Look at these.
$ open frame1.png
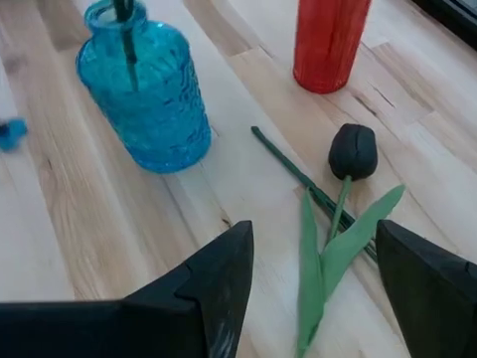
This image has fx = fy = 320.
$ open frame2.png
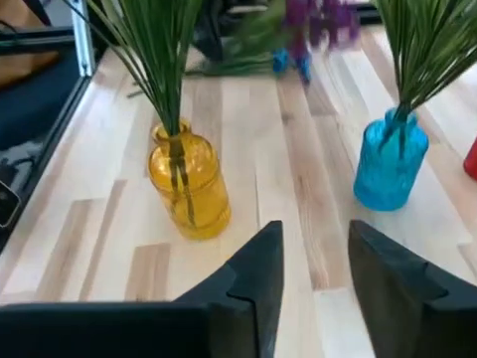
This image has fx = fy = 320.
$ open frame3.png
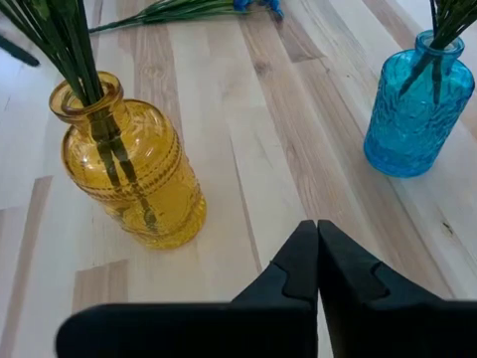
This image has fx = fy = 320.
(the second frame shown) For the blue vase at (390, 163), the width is 6.1 cm.
